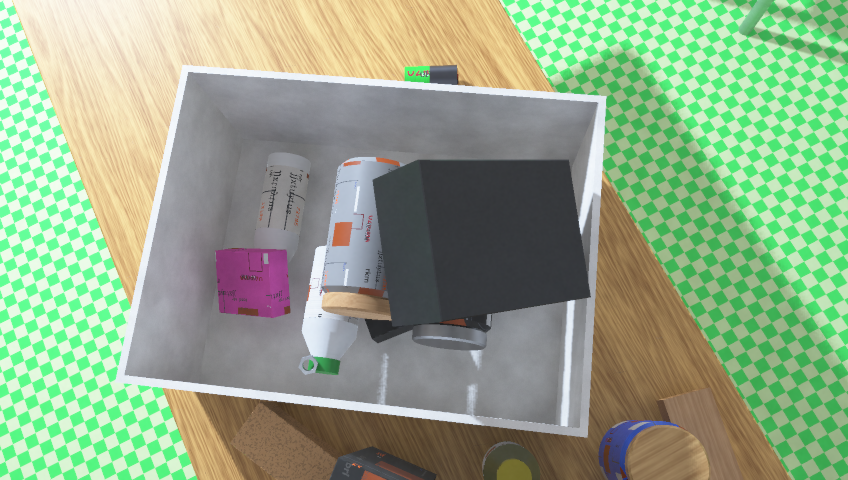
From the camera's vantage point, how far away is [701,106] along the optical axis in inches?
60.37

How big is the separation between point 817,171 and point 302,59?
1.18m

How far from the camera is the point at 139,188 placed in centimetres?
82.1

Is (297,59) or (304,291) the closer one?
(304,291)

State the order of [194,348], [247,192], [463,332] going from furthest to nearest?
[247,192] > [194,348] > [463,332]

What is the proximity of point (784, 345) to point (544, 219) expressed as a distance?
106.6cm

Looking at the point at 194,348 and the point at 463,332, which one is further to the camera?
the point at 194,348

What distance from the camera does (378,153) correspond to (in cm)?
80.9

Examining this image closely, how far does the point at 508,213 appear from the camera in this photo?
1.795ft

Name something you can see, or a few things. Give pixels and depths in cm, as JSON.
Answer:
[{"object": "bottle", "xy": [282, 203], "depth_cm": 75.2}]

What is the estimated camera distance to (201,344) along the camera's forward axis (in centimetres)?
75.7

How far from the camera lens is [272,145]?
82.0cm

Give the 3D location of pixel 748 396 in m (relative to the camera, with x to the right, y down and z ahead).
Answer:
(0.645, 0.311, 1.380)

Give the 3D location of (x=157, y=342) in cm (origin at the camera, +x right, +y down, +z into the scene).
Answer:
(-25.0, 9.6, 65.2)

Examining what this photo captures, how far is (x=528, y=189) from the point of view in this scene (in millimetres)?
563

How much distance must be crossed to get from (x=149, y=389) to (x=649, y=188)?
114.6cm

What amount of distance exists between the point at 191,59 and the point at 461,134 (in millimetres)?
367

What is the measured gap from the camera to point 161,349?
662 mm
